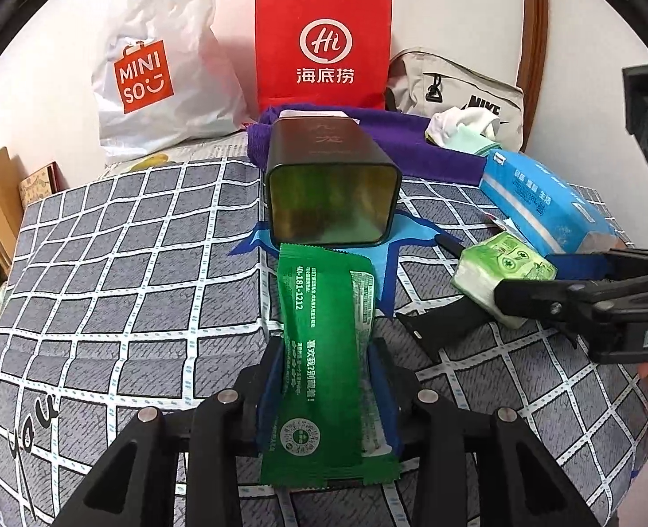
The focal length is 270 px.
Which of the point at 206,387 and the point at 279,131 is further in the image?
the point at 279,131

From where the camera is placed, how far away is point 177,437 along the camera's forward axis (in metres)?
0.059

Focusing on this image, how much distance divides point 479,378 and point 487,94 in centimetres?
56.1

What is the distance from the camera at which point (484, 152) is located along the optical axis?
0.283 meters

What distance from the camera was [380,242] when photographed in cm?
18.8

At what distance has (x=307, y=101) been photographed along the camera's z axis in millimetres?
406

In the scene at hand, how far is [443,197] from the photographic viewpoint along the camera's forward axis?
0.817 ft

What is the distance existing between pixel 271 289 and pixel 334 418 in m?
0.076

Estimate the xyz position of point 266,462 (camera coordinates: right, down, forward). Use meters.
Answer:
(-0.022, 0.075, 0.081)

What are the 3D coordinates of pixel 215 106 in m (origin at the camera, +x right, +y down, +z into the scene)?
(-0.161, -0.236, 0.335)

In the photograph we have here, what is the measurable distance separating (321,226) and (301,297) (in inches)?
2.26

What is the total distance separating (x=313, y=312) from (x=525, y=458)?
0.108 m

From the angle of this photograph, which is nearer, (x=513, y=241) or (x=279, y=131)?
(x=513, y=241)

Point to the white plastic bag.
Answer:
(154, 70)

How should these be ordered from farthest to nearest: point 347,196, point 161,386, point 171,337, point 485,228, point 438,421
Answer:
point 485,228 → point 347,196 → point 171,337 → point 161,386 → point 438,421

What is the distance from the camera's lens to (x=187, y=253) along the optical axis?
0.172 m

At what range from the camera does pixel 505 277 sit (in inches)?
5.02

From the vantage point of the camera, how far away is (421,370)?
0.116m
